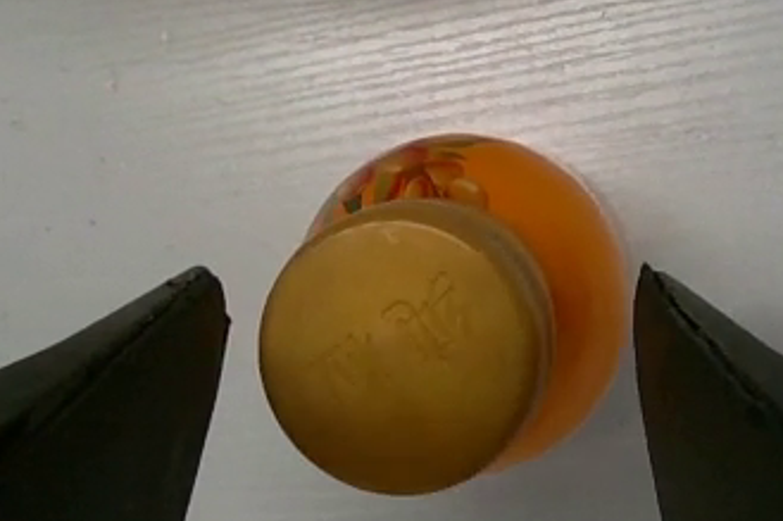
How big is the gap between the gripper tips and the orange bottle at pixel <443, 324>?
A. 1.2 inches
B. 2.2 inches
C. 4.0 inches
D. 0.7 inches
A.

